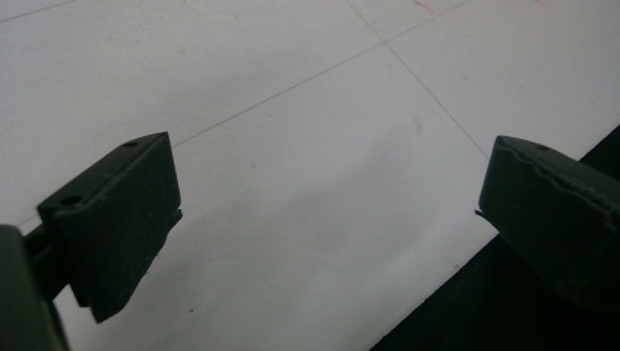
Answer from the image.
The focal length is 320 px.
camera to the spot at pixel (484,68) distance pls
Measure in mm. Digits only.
175
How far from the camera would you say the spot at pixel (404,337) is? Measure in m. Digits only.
0.117
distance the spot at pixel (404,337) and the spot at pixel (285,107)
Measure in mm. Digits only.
106
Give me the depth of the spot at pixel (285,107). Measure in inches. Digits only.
5.7
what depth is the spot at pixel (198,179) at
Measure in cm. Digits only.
12.7
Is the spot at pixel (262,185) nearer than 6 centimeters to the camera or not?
Nope.
